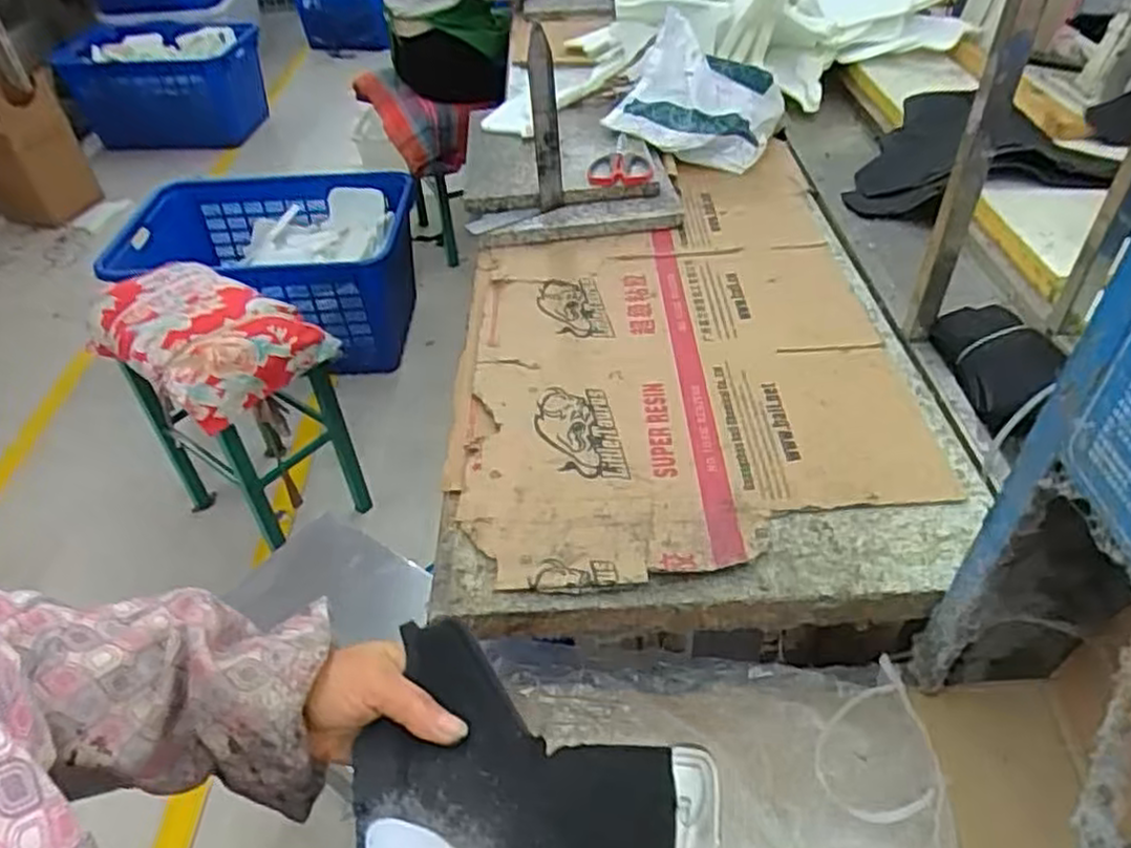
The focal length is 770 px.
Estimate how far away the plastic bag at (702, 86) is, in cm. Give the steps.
Opposite edges: (638, 68), (767, 145)
True size ≈ 26.6 cm
Apparent size = √((767 − 638)² + (145 − 68)²) = 150 px
Depth = focal length × true size / apparent size = 770 × 26.6 / 150 = 136.5 cm
